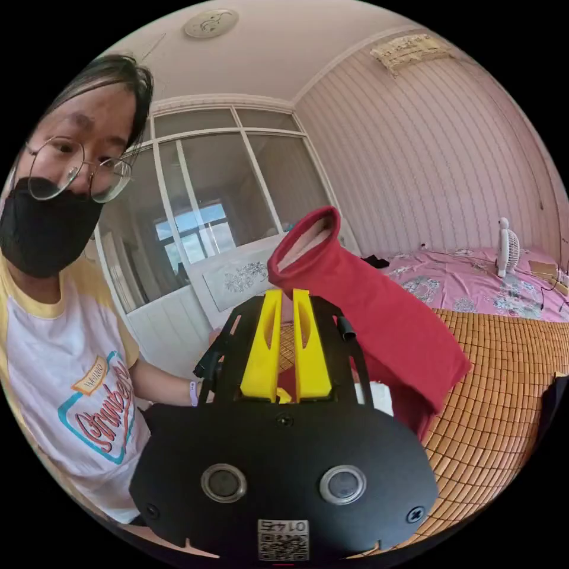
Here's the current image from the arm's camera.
[request] how far is it the spot at pixel column 217, row 149 to the spot at pixel column 261, row 275
Report lengths in m. Reply in plain English.
[reply] The distance from the spot at pixel column 217, row 149 to the spot at pixel column 261, row 275 is 1.46 meters.
[request] Work out how far the spot at pixel column 376, row 250 is from the camera's viewpoint. Report lengths in m. Reply in plain English.
[reply] The distance between the camera and the spot at pixel column 376, row 250 comes out to 1.79 meters.
[request] Which of the spot at pixel column 326, row 159 or the spot at pixel column 261, row 275 is the shorter distance from the camera? Reply in plain English.
[reply] Weighing the spot at pixel column 326, row 159 against the spot at pixel column 261, row 275 for camera distance, the nearer is the spot at pixel column 261, row 275.
[request] How far do you reckon the spot at pixel column 326, row 159 is from the spot at pixel column 347, row 160 (m)? Reply in plain English.
[reply] distance from the spot at pixel column 326, row 159 to the spot at pixel column 347, row 160 is roughly 0.31 meters
[request] Between the spot at pixel column 309, row 158 and the spot at pixel column 411, row 232, which is at greater depth? Reply in plain English.
[reply] Between the spot at pixel column 309, row 158 and the spot at pixel column 411, row 232, the object deeper in the scene is the spot at pixel column 309, row 158.
[request] Which is nearest the camera out of the spot at pixel column 347, row 160 and the spot at pixel column 217, row 149? Reply in plain English.
[reply] Of the spot at pixel column 347, row 160 and the spot at pixel column 217, row 149, the lower depth value goes to the spot at pixel column 217, row 149.
